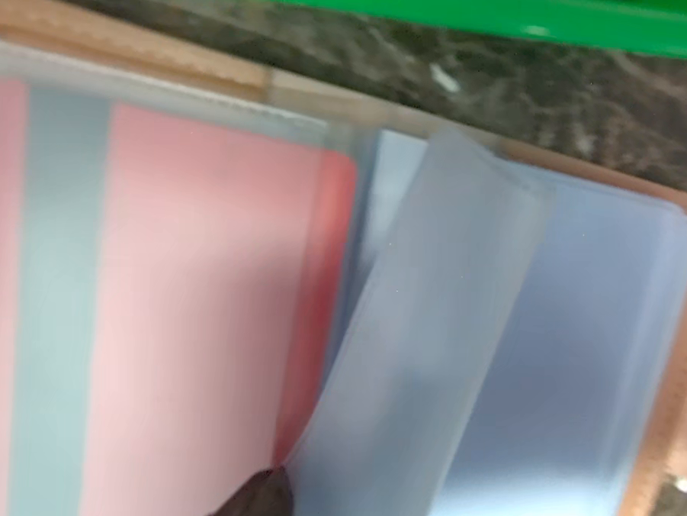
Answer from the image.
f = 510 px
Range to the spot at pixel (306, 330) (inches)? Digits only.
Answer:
4.3
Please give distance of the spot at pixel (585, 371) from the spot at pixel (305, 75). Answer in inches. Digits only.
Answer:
3.2
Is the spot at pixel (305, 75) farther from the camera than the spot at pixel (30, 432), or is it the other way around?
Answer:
spot at pixel (30, 432)
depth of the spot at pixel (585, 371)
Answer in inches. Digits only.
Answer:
4.2
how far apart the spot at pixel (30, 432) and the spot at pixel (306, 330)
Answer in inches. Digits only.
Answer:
2.0
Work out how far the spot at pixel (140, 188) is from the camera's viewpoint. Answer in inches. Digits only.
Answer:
4.1
